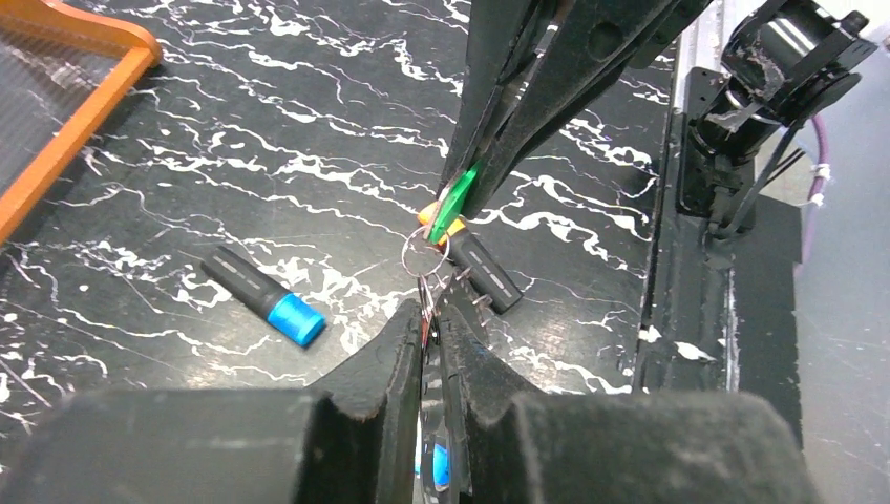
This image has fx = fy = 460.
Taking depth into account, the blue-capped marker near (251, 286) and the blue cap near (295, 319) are 4.3 cm apart.
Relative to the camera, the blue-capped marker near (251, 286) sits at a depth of 33.2 cm.
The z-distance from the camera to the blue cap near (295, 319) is 32.2 cm.
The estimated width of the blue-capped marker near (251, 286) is 2.7 cm.
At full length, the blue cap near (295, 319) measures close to 3.7 cm.
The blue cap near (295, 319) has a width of 2.5 cm.
